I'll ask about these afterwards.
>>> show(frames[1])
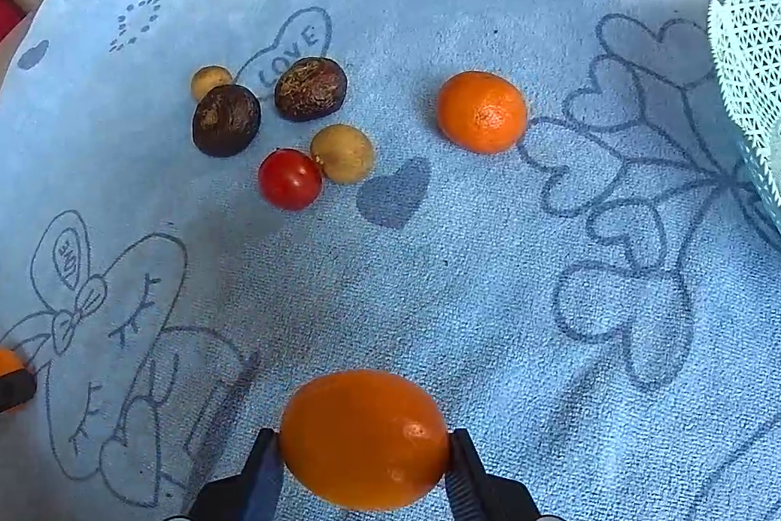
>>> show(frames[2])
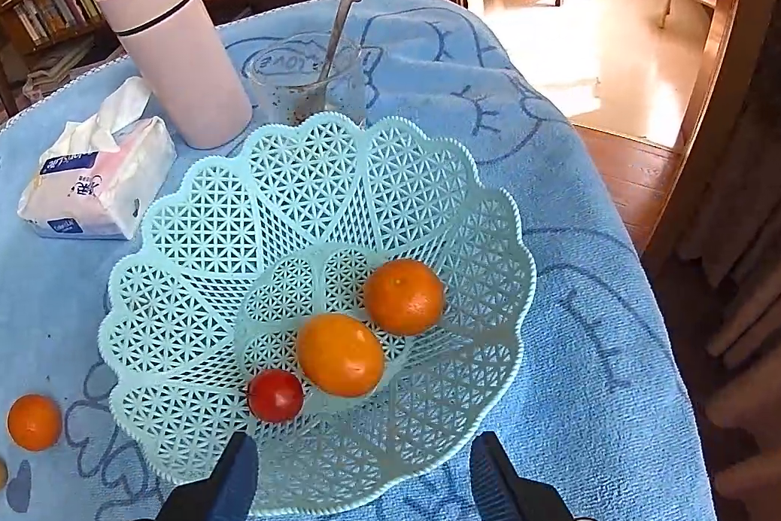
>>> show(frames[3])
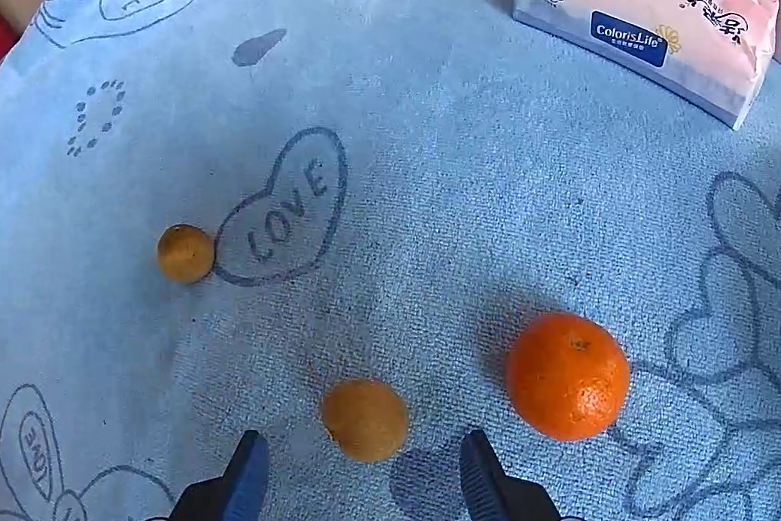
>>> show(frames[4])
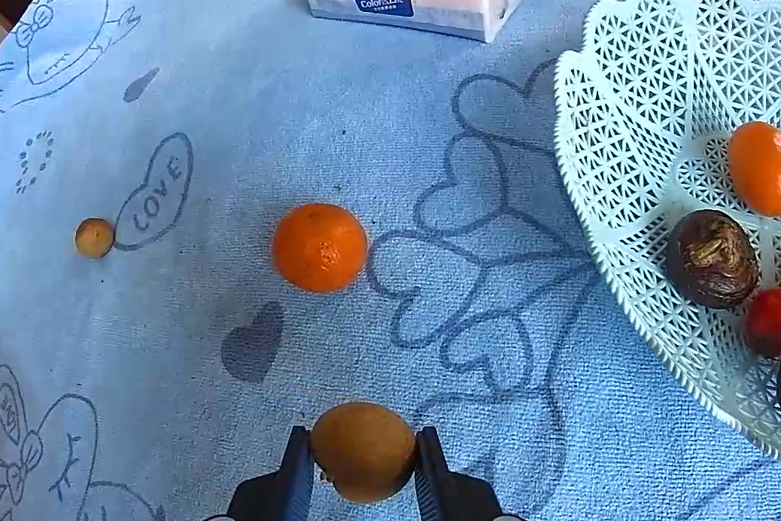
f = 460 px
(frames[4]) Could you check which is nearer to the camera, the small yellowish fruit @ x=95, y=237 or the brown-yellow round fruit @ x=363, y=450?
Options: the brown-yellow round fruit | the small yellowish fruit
the brown-yellow round fruit
